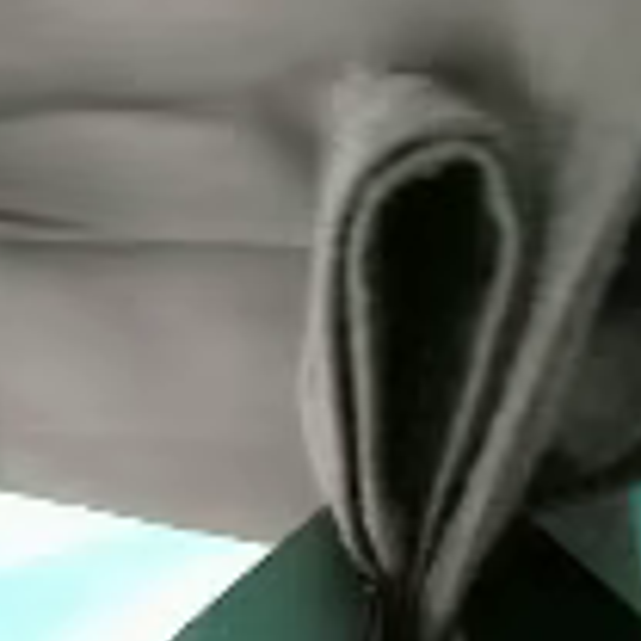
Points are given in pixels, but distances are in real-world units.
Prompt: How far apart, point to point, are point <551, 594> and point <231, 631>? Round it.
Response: My estimate is 3 cm.

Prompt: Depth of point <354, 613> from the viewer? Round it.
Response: About 13 cm.

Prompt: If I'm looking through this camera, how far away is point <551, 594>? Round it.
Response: Depth: 13 cm.

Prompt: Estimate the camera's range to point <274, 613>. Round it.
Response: Approximately 12 cm.

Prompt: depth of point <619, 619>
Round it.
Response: It's roughly 12 cm from the lens.

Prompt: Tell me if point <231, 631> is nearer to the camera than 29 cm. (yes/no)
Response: yes

